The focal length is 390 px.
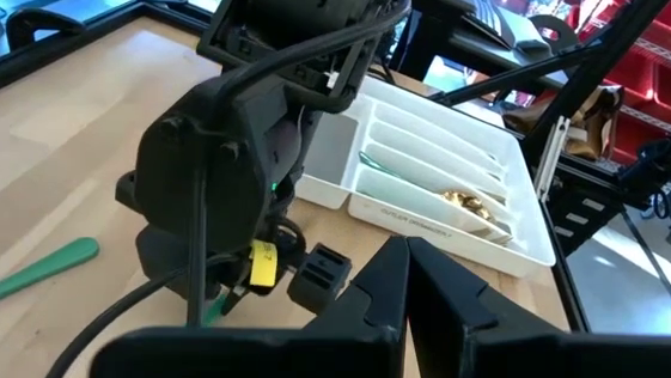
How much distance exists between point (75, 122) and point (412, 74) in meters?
0.80

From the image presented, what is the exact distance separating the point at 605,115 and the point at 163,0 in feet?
5.09

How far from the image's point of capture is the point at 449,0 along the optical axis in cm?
89.2

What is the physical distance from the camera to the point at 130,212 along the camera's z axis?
1.260ft

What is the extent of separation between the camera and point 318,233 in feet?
1.43

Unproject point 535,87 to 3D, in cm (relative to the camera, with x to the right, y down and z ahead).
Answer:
(52.2, -26.4, 97.8)

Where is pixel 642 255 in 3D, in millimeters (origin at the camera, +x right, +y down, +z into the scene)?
(1770, 383, 2112)

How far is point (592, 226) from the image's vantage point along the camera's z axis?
2.469 ft

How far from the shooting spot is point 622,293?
5.936ft

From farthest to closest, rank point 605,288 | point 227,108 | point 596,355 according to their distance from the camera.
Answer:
point 605,288 → point 227,108 → point 596,355

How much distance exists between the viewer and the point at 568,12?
240.8 cm

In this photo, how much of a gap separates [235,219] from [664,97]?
2801 mm

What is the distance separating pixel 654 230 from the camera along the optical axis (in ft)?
7.75

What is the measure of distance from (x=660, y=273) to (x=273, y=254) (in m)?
2.60

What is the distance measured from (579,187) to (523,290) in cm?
37.4

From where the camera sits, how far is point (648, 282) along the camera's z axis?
6.357ft

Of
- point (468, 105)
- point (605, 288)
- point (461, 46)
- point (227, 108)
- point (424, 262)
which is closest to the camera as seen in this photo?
point (424, 262)

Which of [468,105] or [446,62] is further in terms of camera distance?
[446,62]

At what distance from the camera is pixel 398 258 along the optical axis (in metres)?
0.09

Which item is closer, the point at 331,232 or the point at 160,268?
the point at 160,268

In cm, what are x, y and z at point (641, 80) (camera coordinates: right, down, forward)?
(174.7, -61.8, 209.2)

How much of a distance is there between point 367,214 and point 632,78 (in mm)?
2473
